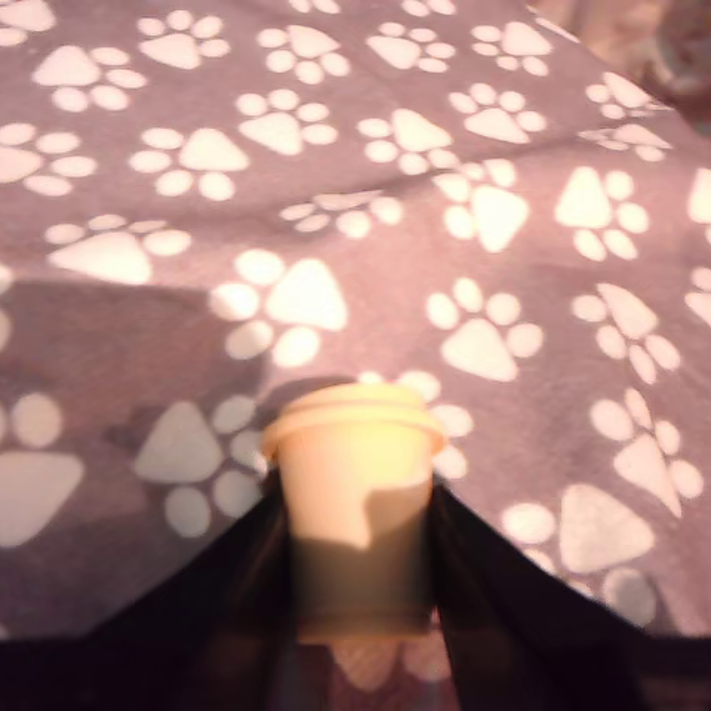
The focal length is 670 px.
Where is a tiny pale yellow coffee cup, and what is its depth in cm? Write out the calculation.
Location: (356, 491)
Opposite edges: (343, 386), (390, 636)
Span in the image = √((390 − 343)² + (636 − 386)²) = 254 px
Real span ≈ 4.3 cm
Distance from the camera = focal length × real span ÷ span in the image = 670 × 4.3 ÷ 254 = 11.3 cm
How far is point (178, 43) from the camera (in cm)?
22.9
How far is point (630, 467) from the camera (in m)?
0.155
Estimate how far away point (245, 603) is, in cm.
9.2
